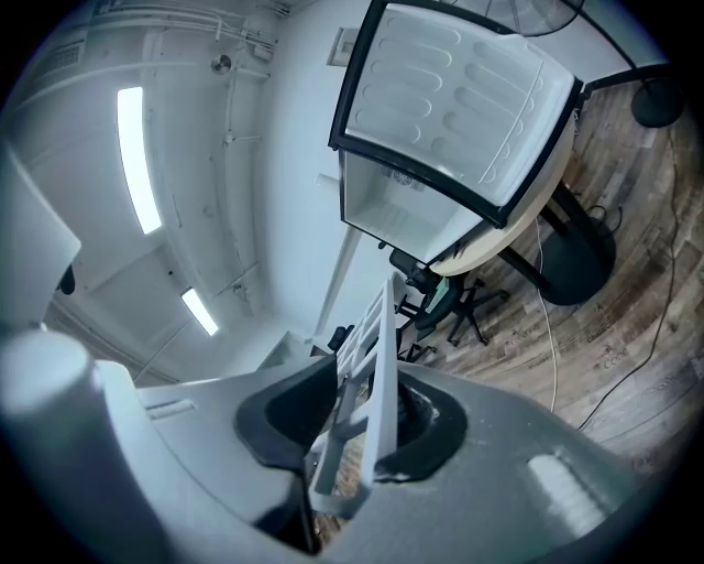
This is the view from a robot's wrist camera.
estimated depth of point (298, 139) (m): 1.43
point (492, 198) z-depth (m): 0.26
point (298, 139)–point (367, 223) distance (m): 1.57
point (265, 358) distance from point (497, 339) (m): 4.07
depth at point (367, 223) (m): 0.70
